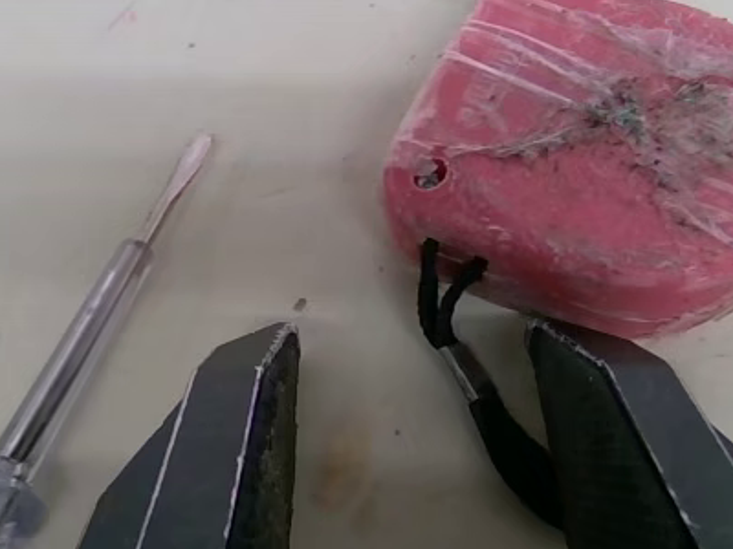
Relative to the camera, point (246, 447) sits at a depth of 7 centimeters.
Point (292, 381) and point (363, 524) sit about 2 centimeters from each other.
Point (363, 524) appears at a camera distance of 9 centimeters.
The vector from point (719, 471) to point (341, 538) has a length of 5 centimeters.
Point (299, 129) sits 12 centimeters from the camera.
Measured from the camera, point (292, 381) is 9 centimeters away.
